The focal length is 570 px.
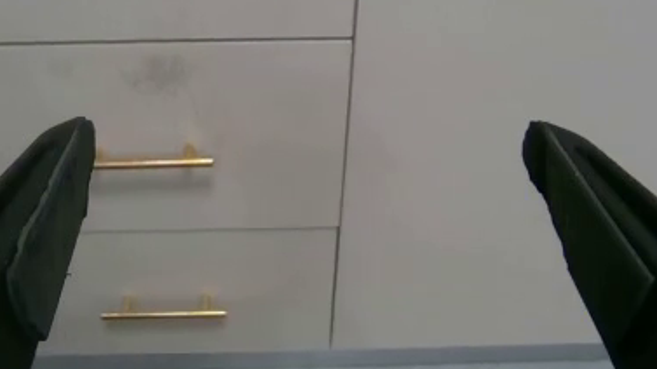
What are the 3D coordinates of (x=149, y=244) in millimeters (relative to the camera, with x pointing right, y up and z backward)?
(-205, -69, -637)

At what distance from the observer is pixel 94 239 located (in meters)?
0.62

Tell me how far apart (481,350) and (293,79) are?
20.94 inches

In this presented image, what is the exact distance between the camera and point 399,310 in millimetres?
754

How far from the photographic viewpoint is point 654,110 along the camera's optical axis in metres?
0.59

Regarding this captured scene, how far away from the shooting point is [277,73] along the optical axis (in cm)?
51.8

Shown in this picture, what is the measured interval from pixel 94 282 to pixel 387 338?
15.37 inches

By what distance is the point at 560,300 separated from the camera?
0.77m

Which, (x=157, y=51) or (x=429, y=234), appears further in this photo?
(x=429, y=234)

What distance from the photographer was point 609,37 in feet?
1.75

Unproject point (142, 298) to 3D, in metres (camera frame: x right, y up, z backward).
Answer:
(-0.231, -0.141, -0.694)

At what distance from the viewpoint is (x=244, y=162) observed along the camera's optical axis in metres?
0.58

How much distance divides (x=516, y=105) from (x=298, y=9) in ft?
0.77

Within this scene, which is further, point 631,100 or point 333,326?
point 333,326

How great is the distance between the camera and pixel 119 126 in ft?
1.75

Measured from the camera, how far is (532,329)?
808 mm

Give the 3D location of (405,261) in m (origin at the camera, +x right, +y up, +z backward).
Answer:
(0.088, -0.091, -0.693)

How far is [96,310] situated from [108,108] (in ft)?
1.01

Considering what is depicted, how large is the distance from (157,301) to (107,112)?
27.7cm

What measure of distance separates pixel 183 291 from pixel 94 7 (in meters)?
0.36
